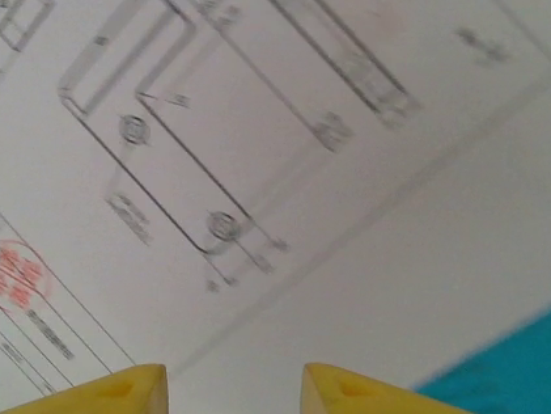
Q: Measure how far the white page at (x=126, y=121) is from the gripper's fingertips. No need to be exact.
A: 80 mm, roughly.
